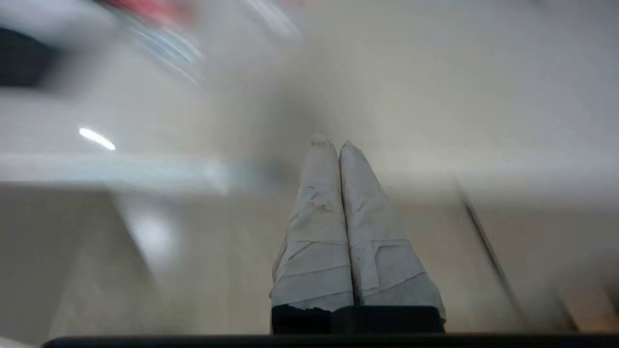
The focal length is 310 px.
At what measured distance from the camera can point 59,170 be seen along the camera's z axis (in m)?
0.311

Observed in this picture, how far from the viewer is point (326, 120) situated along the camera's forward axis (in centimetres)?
39.1

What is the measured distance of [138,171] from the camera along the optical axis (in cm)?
31.9

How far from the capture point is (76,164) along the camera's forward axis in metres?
0.308

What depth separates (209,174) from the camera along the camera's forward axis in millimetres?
327

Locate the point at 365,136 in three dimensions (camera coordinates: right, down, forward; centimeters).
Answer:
(6.6, -4.8, 38.1)

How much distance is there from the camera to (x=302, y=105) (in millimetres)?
401

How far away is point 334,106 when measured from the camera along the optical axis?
0.406 m

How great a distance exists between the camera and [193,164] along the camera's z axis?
12.88 inches

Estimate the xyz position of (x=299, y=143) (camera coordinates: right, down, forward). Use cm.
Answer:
(-1.3, -3.7, 36.7)

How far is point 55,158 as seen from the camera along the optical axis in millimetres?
305
